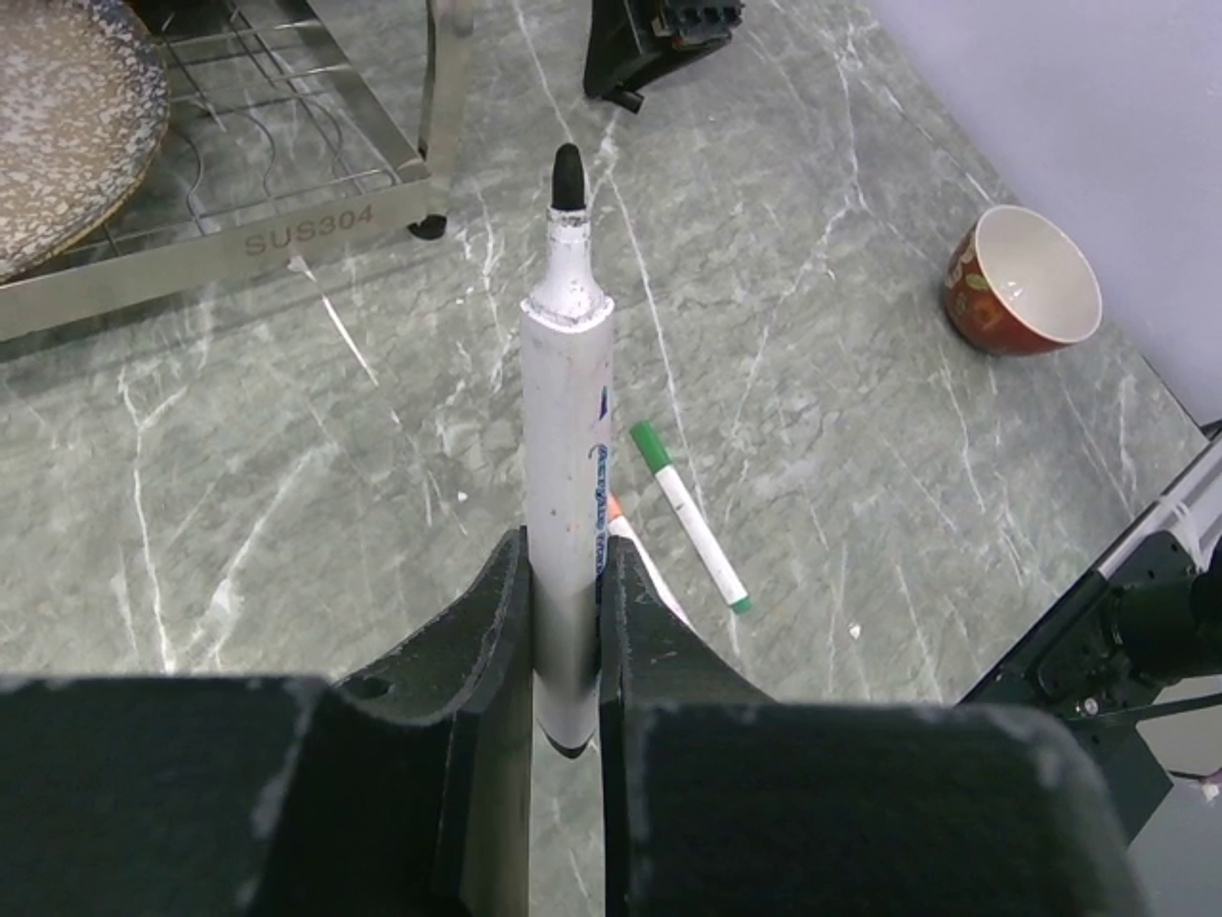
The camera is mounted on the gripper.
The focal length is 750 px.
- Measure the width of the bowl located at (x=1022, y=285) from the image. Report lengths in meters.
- 0.107 meters
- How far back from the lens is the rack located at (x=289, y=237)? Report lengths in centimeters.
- 35.8 centimeters
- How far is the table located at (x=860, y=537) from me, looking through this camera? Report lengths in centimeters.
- 47.2 centimeters
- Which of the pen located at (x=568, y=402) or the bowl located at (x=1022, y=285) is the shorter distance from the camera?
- The pen
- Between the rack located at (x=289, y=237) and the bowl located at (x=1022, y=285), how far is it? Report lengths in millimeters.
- 522 millimeters
